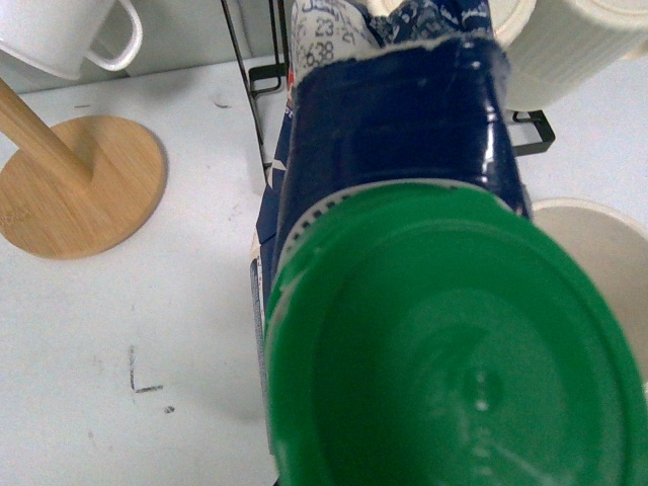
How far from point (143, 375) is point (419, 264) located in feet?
0.796

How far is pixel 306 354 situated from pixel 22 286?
30.7cm

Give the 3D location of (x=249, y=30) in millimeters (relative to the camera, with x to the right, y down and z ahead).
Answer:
(-62, -182, 335)

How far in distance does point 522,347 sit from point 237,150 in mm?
300

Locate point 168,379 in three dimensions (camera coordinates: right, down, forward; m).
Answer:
(-0.098, 0.082, 0.253)

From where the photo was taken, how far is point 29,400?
0.250 metres

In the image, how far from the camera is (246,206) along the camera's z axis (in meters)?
0.308

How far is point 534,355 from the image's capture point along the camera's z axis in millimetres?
67

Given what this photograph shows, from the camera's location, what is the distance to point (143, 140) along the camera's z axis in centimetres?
32.0

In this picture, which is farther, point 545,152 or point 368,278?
point 545,152

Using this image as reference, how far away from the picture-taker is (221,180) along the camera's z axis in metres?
0.318

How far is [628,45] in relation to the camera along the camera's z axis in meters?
0.190

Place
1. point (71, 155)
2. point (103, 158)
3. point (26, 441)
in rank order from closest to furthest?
1. point (26, 441)
2. point (71, 155)
3. point (103, 158)

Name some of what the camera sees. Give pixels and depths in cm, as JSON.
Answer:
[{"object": "green cap", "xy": [446, 345], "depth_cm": 6.4}, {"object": "round wooden stand", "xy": [82, 186], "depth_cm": 29.8}, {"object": "small white mug", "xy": [61, 30], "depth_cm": 20.5}]

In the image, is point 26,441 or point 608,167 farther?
point 608,167

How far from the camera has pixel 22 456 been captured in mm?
236

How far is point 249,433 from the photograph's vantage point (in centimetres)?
23.9

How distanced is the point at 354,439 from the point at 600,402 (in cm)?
4.3
